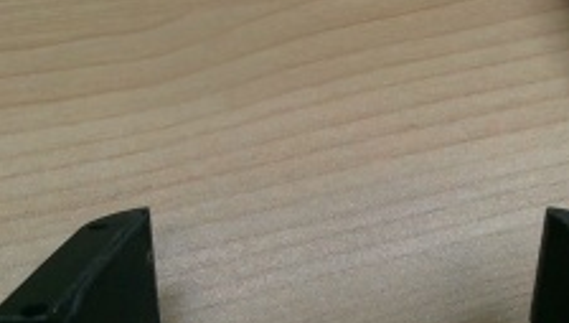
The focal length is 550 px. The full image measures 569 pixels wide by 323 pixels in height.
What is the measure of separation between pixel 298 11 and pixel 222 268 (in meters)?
0.076

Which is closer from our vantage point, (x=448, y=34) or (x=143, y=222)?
(x=143, y=222)

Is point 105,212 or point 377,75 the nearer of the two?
point 105,212

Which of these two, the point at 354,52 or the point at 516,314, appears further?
the point at 354,52

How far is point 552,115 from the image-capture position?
13.4 centimetres

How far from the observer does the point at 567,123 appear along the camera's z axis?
0.437ft

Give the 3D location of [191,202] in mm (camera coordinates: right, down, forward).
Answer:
(-20, 9, 117)

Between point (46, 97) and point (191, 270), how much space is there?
0.187ft

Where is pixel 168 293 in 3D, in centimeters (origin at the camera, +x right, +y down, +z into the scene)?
(-2.2, 2.6, 10.5)

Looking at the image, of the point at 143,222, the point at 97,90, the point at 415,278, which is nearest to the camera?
the point at 143,222

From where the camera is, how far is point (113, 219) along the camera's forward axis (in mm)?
86

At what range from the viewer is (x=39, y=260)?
0.354 ft

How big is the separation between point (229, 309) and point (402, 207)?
4.3 cm

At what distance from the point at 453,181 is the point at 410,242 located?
1.9cm

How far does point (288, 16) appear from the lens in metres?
0.150

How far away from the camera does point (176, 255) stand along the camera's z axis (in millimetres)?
110

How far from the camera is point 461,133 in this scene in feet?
0.426

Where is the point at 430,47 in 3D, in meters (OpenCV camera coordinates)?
(0.038, -0.029, 0.146)

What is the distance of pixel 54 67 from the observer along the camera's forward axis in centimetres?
13.7

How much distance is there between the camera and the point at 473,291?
10.8 centimetres

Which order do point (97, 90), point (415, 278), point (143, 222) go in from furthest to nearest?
point (97, 90), point (415, 278), point (143, 222)

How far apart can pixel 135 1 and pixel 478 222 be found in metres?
0.103
